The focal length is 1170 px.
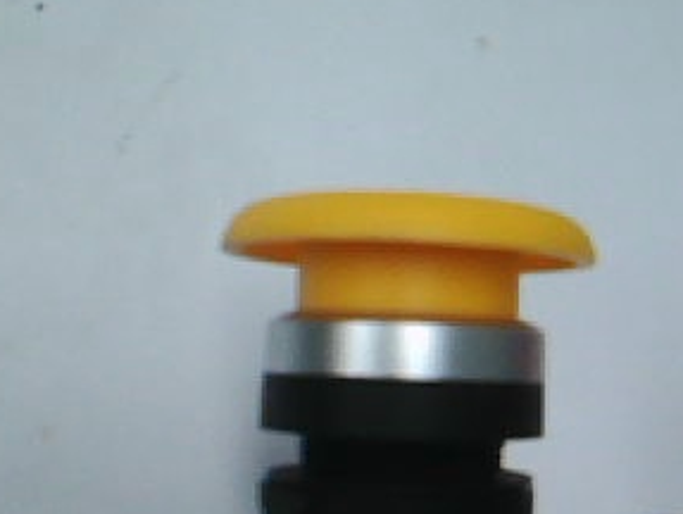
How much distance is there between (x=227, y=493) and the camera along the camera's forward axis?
170mm

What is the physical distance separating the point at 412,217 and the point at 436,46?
0.283ft

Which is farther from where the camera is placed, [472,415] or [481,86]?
[481,86]

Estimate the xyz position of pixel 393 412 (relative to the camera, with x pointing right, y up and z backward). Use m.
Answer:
(0.005, -0.014, -0.103)

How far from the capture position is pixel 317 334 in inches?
4.22

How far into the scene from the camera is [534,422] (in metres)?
0.109

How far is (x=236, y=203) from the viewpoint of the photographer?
0.176m

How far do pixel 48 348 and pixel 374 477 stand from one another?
8.0 cm

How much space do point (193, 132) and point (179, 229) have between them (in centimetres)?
1.5

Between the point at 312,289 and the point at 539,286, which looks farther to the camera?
the point at 539,286

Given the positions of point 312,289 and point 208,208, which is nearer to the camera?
point 312,289

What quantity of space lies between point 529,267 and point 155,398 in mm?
75

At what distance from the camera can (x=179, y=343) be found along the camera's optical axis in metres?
0.173

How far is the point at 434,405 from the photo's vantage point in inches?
4.05

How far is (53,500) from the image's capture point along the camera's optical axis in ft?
0.552

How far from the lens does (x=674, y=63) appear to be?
0.613 ft

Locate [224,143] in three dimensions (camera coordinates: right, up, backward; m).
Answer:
(-0.017, 0.017, -0.177)

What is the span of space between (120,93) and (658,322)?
8.9 cm

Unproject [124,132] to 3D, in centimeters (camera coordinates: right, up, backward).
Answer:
(-3.2, 1.8, -17.6)

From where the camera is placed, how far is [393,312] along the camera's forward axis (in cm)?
10.6
